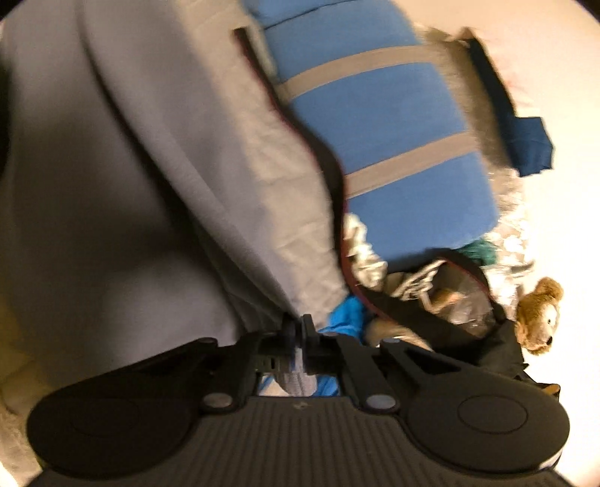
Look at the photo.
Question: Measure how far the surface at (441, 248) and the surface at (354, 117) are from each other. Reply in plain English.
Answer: Straight-line distance, the surface at (441, 248) to the surface at (354, 117): 29 cm.

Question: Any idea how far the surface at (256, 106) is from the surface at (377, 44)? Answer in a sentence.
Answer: The vector from the surface at (256, 106) to the surface at (377, 44) has a length of 29 cm.

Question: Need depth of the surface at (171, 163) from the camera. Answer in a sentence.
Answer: From the viewpoint of this photo, the surface at (171, 163) is 14 cm away.

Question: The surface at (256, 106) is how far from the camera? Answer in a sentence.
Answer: Looking through the camera, the surface at (256, 106) is about 39 cm away.

